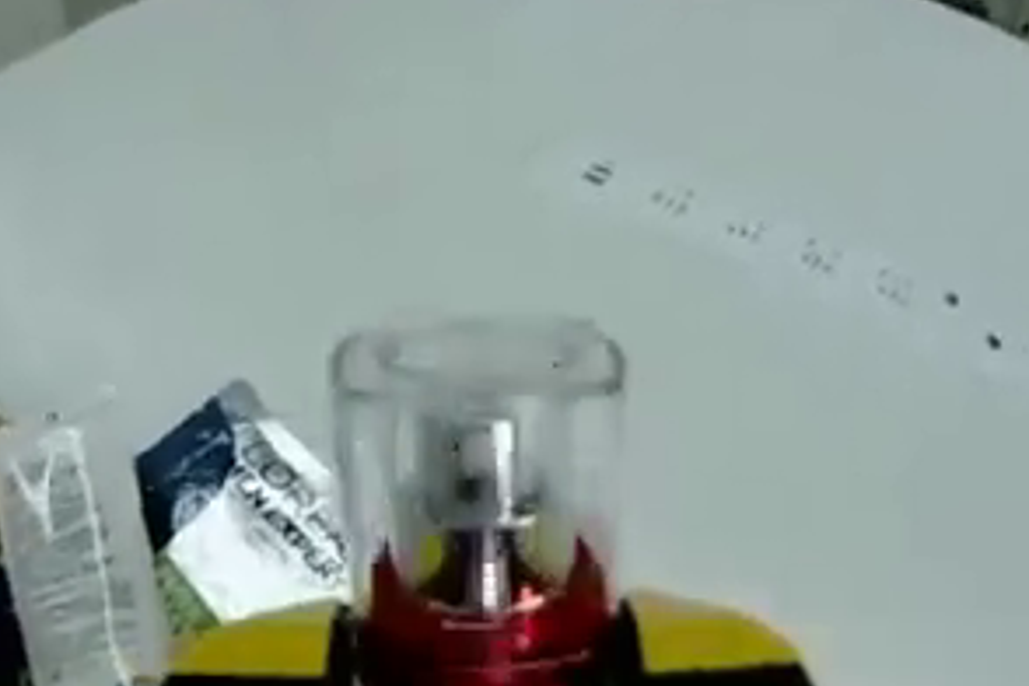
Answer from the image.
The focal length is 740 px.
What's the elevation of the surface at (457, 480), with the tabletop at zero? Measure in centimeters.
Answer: 13.4 centimeters
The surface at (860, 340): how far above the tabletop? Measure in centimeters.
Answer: 0.0 centimeters
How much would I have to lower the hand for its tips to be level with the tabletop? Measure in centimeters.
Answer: 9.2 centimeters
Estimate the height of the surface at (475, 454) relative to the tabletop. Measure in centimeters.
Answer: 13.7 centimeters
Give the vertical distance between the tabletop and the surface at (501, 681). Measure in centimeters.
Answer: 11.9 centimeters
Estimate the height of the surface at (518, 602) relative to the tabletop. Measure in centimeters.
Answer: 12.5 centimeters
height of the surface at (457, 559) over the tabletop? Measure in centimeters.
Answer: 12.8 centimeters
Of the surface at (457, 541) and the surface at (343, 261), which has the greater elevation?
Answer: the surface at (457, 541)
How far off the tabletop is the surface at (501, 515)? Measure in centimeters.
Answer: 13.2 centimeters
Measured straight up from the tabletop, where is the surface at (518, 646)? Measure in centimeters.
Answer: 12.2 centimeters
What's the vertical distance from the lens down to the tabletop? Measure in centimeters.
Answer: 21.9 centimeters
